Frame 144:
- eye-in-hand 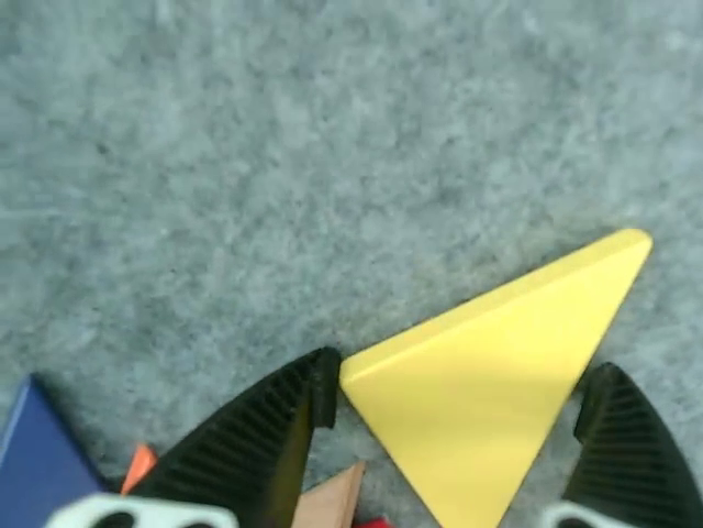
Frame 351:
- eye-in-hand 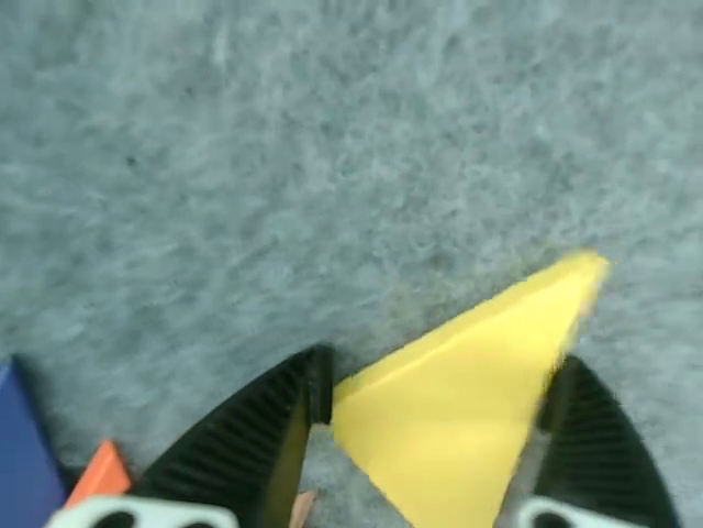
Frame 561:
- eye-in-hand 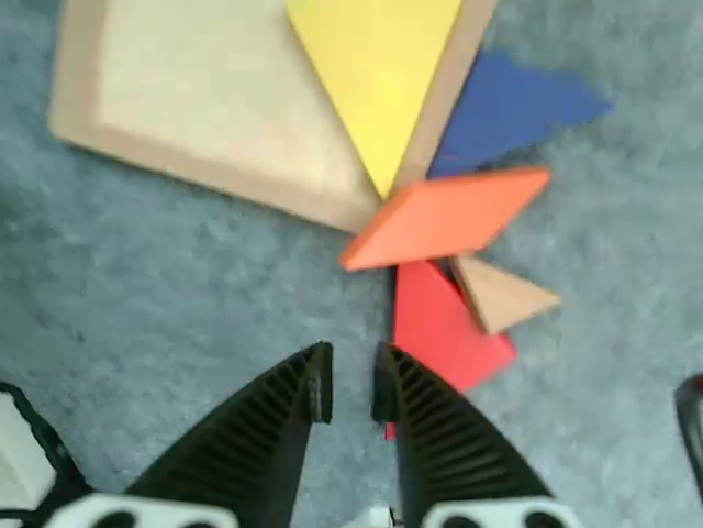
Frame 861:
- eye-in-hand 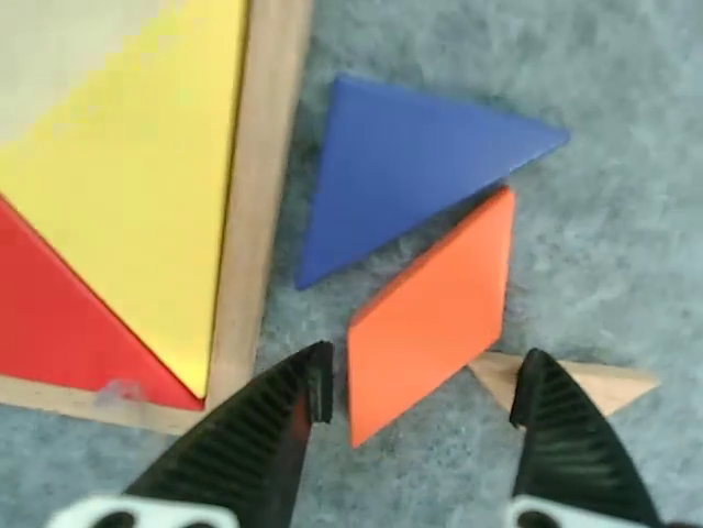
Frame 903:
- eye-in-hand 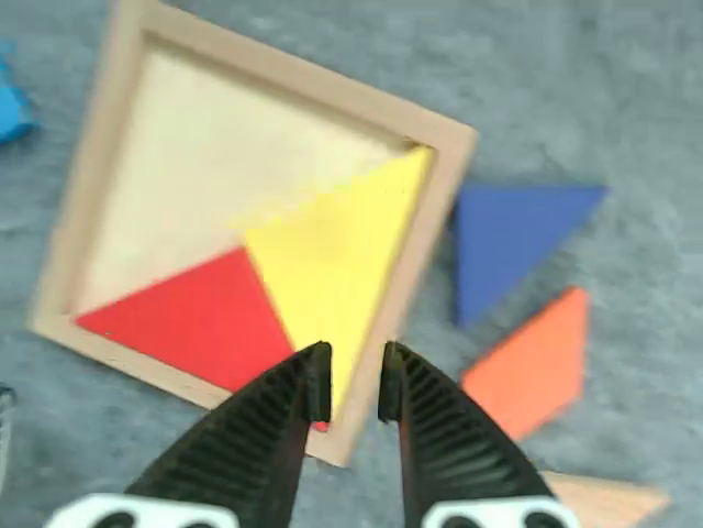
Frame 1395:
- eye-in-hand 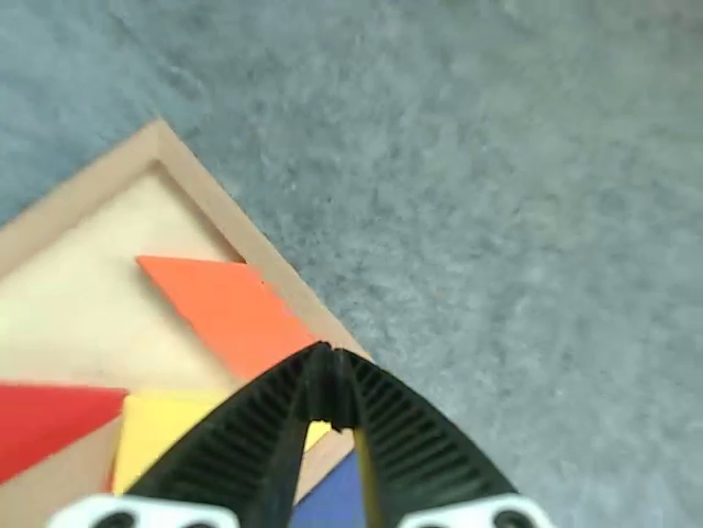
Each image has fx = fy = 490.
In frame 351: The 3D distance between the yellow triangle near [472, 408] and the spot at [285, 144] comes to 7 cm.
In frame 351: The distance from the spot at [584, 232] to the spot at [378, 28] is 6 cm.
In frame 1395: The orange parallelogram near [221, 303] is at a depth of 16 cm.
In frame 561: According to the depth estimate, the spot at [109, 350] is 20 cm from the camera.
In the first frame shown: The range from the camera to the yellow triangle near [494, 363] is 10 cm.
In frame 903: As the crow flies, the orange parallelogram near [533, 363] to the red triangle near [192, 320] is 11 cm.
